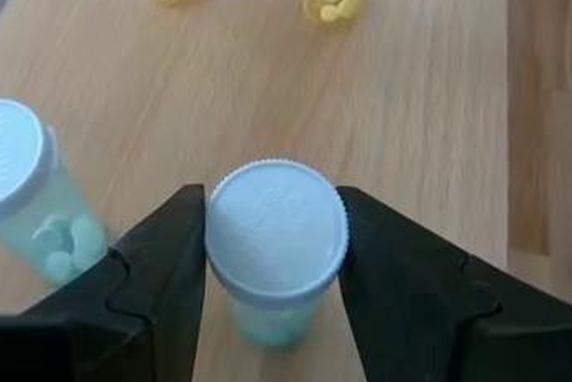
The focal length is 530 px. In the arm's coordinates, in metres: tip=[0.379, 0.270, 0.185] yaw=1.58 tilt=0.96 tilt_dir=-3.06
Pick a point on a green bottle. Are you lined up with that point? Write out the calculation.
Green bottle: at (275, 252)
Spot straight below the gripper: (279, 212)
Error right in the image ≈ -0.001 m
Error up in the image ≈ -0.013 m
Image right, in the arm's axes = (cos(yaw), sin(yaw)) = (cos(1.58), sin(1.58)) = (-0.009, 1.000)
Image up, in the arm's axes = (-sin(yaw), cos(yaw)) = (-1.000, -0.009)
Move = error right · image right + error up · image up = -0.001 · (-0.009, 1.000) + (-0.013) · (-1.000, -0.009) = (0.013, -0.001) m
Goal = tip + move = (0.379, 0.270) + (0.013, -0.001) = (0.392, 0.269) m
Distance to move = √(0.013² + (-0.001)²) = 0.013 m
Lined up (within 0.02 m)? 0.013 < 0.02, so yes
